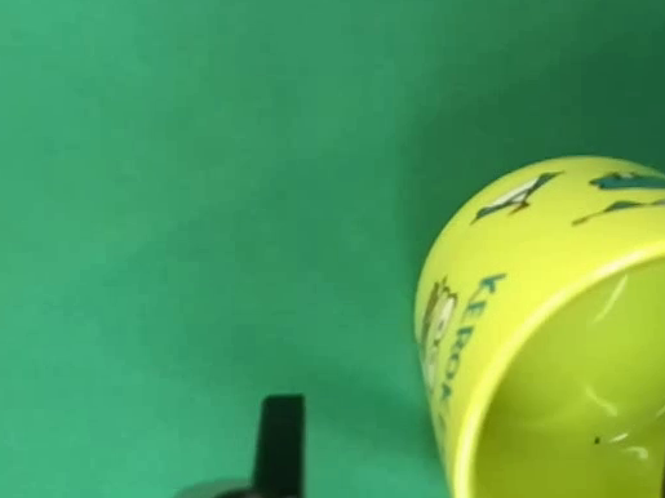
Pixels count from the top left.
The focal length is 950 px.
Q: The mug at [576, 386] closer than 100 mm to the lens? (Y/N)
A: N
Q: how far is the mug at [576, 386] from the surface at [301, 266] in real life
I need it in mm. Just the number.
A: 78
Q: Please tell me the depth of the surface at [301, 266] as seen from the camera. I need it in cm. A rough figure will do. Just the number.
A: 25
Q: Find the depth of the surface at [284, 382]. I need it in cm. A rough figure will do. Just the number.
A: 26
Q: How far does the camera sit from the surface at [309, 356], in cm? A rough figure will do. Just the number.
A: 25
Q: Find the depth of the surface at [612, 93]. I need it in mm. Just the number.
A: 238
